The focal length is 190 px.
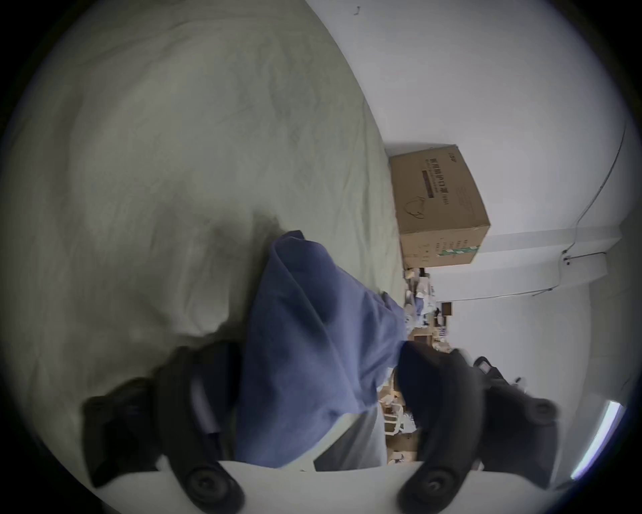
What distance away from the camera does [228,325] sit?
85mm

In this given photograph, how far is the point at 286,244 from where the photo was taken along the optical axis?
0.364 feet

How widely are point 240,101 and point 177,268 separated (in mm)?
118

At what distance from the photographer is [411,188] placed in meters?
0.948

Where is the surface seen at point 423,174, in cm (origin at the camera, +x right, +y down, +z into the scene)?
(59.6, -48.5, 93.9)

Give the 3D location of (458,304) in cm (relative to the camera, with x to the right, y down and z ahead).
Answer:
(232.5, 78.2, 261.9)

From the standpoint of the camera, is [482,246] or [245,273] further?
[482,246]

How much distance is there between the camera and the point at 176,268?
0.215ft

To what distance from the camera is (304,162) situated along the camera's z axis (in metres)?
0.163

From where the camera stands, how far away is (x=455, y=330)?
8.273 feet

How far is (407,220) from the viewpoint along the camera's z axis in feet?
2.944

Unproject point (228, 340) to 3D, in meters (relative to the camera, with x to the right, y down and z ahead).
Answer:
(-0.047, 0.042, 0.083)

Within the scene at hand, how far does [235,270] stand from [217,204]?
36mm

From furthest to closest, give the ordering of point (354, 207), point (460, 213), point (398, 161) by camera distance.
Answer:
point (398, 161) → point (460, 213) → point (354, 207)

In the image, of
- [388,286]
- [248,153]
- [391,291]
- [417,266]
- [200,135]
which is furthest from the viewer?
[417,266]

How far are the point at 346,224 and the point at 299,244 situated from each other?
5.59 inches

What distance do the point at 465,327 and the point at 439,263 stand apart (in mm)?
2370

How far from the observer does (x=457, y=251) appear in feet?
3.096

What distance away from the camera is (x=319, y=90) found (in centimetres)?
21.5

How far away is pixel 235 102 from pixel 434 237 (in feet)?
3.251

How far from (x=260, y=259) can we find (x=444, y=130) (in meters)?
1.293

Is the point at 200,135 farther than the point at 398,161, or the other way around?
the point at 398,161

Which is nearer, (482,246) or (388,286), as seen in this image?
(388,286)
